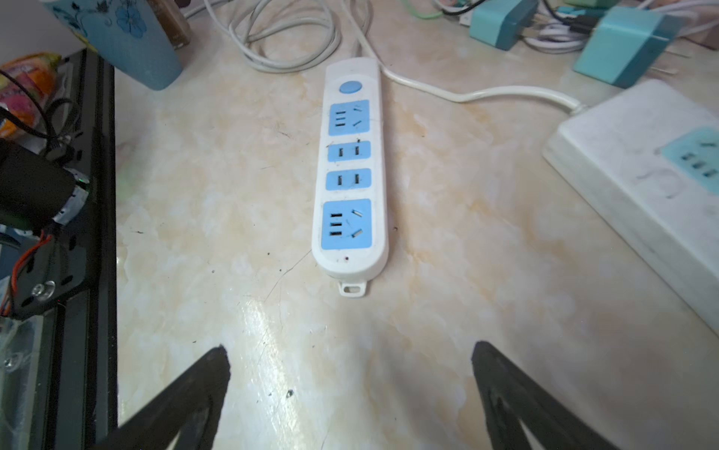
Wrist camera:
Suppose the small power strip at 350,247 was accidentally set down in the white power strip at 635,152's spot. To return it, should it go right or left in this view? left
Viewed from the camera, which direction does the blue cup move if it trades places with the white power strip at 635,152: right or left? right
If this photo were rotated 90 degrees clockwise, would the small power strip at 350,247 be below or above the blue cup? below
